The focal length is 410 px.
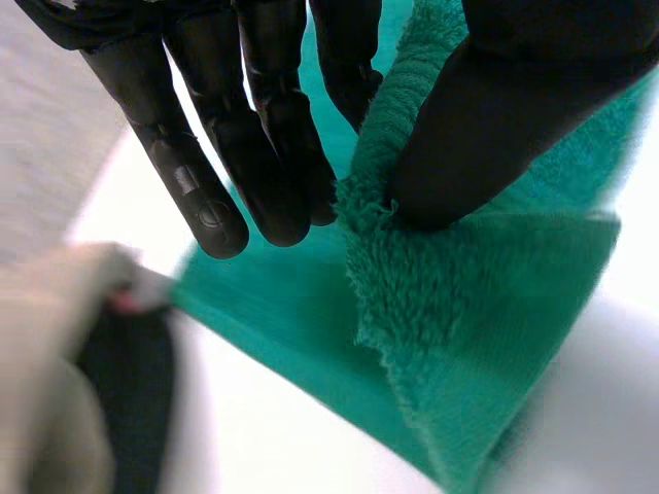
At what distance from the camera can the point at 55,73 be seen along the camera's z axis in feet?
1.887

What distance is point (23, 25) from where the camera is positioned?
54.3 centimetres

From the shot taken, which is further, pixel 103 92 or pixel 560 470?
pixel 103 92

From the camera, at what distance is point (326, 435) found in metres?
0.273

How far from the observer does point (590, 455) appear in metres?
0.205

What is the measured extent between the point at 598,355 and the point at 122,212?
502 mm

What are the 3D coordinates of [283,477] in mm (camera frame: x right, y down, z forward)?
(-32, 155, 274)

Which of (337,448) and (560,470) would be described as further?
(337,448)

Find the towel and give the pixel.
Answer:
[483, 341]

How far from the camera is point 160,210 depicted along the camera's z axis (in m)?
0.434

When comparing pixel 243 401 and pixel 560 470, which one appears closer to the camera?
pixel 560 470

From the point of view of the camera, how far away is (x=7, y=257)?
0.583 metres

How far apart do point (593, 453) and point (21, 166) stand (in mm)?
718

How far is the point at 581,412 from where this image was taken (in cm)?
21.3

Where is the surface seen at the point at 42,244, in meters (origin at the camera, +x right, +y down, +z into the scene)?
(-0.436, -0.009, 0.607)

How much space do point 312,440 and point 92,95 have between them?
0.609 m

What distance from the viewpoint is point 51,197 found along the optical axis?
0.603 meters

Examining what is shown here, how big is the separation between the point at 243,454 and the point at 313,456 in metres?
0.056
